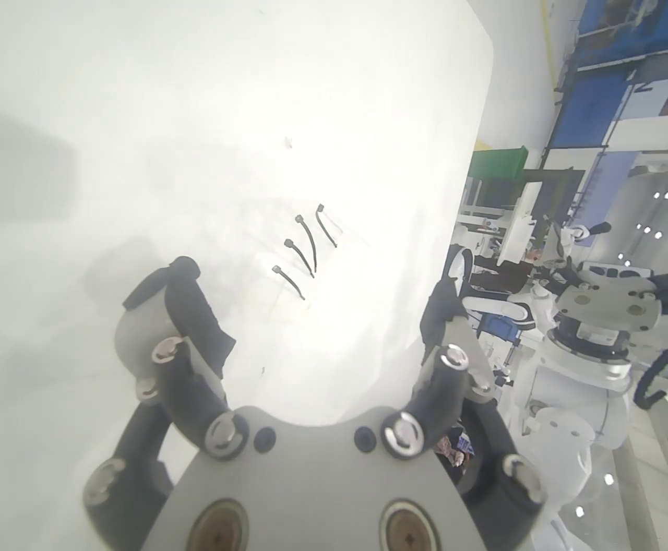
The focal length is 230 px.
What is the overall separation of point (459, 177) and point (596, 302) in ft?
1.01

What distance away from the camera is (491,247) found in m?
3.34

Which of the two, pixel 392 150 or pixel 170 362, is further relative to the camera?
pixel 392 150

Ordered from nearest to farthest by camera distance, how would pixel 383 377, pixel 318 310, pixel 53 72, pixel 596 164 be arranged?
1. pixel 53 72
2. pixel 318 310
3. pixel 383 377
4. pixel 596 164

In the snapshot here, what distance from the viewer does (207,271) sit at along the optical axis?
16.6cm

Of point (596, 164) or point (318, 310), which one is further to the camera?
point (596, 164)

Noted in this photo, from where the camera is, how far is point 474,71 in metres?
0.37

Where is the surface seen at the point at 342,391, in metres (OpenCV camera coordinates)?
(0.034, 0.191, 0.378)

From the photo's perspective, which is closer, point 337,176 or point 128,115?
point 128,115

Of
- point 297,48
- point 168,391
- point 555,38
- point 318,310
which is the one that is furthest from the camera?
point 555,38

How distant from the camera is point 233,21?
134mm

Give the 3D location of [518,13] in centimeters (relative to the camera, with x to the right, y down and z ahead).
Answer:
(181.0, -238.5, 213.8)

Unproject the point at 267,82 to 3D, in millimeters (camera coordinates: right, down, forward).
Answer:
(-36, -129, 157)

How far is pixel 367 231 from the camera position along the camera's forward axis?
0.977ft

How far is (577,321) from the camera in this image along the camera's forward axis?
0.908ft

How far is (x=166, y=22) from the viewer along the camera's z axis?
11.5cm

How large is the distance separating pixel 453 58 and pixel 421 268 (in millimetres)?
326

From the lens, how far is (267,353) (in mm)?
233

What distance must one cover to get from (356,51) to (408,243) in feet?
0.89

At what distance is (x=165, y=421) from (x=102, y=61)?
0.15 metres

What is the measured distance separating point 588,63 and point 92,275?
7.08 metres

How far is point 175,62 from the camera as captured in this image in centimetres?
12.2

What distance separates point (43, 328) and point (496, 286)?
304.8 centimetres
